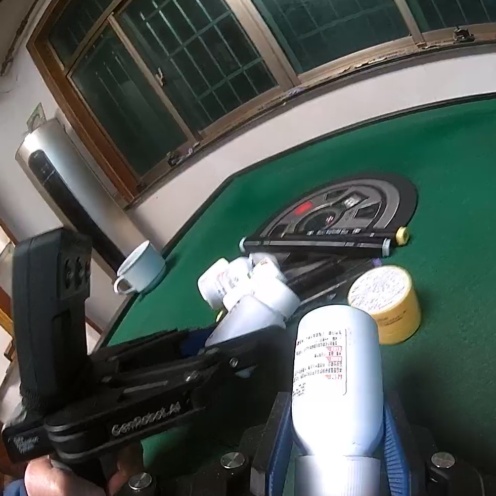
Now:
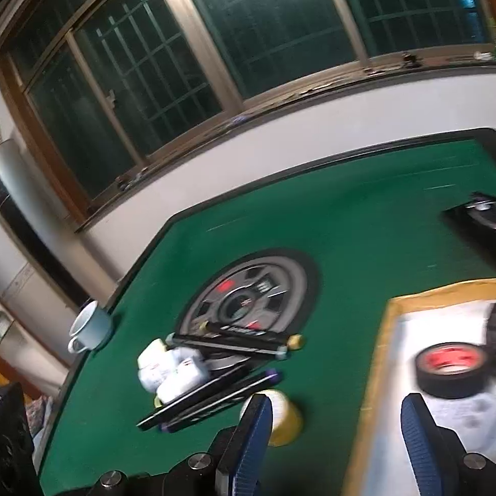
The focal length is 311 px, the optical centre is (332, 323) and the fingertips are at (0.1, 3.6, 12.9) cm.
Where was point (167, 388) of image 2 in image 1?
[235, 295]
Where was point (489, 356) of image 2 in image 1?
out of view
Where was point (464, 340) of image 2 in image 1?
out of view
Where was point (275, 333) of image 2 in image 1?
[376, 229]
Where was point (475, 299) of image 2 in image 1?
out of view
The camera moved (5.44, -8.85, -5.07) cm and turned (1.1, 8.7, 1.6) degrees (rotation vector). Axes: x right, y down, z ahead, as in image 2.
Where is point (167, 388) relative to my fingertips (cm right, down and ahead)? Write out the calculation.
Same point in image 1: (235, 295)
Lens distortion: too large to triangulate
Depth by eye ≈ 30.0 cm
Right of the camera ≈ -18.0 cm
Down from the camera ≈ 7.0 cm
Offset = (right, down, depth) - fingertips = (-18.0, 7.0, 30.0) - (0.1, 3.6, 12.9) = (-18.1, 3.4, 17.1) cm
Between the fingers? no
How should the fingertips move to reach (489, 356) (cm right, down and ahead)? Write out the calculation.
Same point in image 1: out of view, so can't triangulate
Depth by eye ≈ 20.3 cm
Right of the camera ≈ 11.3 cm
Down from the camera ≈ 2.4 cm
Offset = (right, down, depth) - fingertips = (11.3, 2.4, 20.3) - (0.1, 3.6, 12.9) = (11.2, -1.2, 7.4) cm
Between the fingers? no
